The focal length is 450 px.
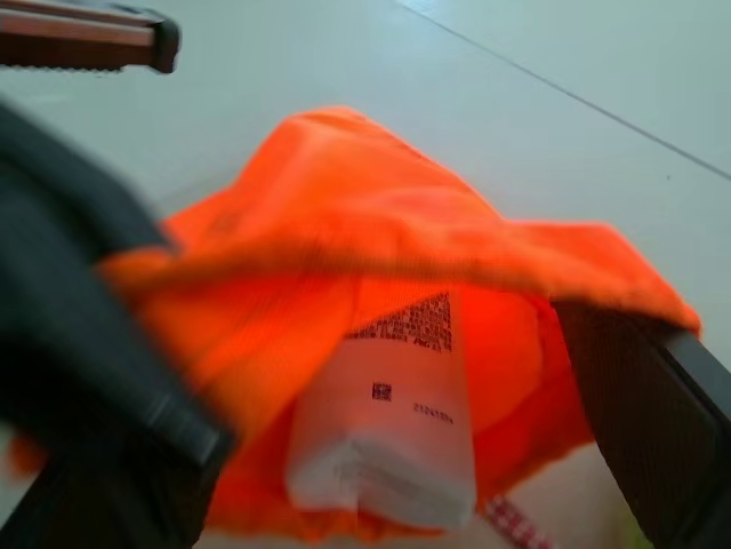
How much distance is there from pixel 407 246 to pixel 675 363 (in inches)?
1.60

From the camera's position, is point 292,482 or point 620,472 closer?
point 620,472

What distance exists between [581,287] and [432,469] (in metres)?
0.050

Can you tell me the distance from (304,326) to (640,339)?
0.050 meters

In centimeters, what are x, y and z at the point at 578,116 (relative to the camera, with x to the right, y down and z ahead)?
(11.8, -8.5, 23.9)

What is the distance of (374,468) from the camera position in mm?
92

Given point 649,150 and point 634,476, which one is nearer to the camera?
point 634,476

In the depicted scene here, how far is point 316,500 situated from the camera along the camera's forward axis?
0.321 feet

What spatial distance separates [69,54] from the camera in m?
0.098

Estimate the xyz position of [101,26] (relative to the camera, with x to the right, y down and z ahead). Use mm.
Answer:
(-58, -56, 100)

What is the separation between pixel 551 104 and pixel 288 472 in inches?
9.36

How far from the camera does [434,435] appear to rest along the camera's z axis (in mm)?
95

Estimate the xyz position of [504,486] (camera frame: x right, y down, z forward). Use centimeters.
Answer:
(3.5, 5.1, 10.8)

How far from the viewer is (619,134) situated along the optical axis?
0.225m

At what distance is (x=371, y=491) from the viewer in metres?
0.097

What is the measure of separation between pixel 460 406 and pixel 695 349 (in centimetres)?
4.8

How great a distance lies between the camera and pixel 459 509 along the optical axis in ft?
0.315

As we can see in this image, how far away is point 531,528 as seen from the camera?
110 millimetres

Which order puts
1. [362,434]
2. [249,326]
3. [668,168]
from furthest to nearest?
[668,168]
[362,434]
[249,326]

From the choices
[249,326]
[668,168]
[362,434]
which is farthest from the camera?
[668,168]

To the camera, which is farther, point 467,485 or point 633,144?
point 633,144

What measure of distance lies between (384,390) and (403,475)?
18 millimetres

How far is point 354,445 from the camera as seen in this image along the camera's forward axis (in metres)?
0.089
